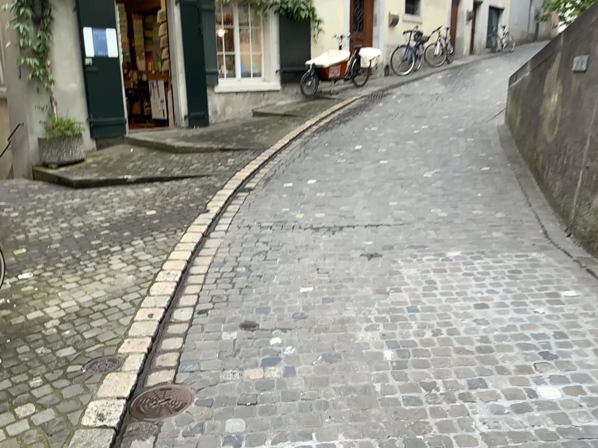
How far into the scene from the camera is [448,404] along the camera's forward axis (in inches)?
105

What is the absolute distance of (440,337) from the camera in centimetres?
327

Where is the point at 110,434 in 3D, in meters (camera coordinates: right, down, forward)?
(-0.80, 0.90, 2.50)

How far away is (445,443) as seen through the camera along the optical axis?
240cm

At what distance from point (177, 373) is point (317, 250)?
1.94 m

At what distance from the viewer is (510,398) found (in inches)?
105

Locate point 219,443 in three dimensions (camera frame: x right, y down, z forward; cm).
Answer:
(-33, 92, 246)

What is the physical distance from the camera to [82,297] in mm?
3940

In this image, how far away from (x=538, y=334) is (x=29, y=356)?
2768 millimetres

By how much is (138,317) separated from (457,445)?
203cm

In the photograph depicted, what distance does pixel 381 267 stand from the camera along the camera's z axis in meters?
4.32

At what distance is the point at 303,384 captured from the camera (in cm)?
288

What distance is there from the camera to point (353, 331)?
3386 mm

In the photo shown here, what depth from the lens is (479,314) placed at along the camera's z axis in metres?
3.51

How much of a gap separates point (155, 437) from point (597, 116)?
3.64 meters

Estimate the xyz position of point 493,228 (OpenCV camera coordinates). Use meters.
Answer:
(1.63, 0.04, 5.02)

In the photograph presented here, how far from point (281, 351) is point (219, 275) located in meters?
1.24
